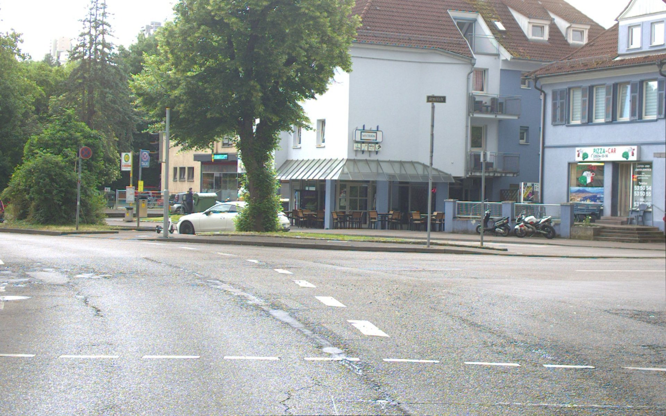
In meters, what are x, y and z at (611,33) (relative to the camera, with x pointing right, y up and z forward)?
(12.84, 7.73, 54.32)

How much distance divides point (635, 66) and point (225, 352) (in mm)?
40925

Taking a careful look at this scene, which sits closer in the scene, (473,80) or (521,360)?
(521,360)

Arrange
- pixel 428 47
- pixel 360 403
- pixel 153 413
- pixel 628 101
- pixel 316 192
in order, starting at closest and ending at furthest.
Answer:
pixel 153 413 → pixel 360 403 → pixel 628 101 → pixel 428 47 → pixel 316 192

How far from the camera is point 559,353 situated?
1164 centimetres

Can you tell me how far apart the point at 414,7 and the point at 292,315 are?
4750 cm

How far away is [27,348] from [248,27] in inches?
915

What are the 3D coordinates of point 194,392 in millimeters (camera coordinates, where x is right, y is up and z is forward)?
(-1013, -1396, 8852)

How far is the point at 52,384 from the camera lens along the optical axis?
9010mm

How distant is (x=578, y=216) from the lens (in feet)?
159

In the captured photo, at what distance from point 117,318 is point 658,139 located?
38.6m

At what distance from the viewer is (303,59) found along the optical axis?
3901 centimetres

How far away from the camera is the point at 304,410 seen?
810 cm

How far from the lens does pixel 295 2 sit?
117 feet

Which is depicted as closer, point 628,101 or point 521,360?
point 521,360

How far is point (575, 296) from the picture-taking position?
740 inches

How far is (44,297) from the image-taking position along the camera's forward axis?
16.1 metres

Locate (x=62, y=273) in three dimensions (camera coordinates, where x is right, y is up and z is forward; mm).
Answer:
(-4627, -1188, 20514)

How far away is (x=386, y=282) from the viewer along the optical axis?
2028 centimetres

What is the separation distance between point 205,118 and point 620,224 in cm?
1958

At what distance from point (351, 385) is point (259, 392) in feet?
2.64

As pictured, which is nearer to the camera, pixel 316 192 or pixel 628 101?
pixel 628 101

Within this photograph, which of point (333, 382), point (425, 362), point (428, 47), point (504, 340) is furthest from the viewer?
point (428, 47)
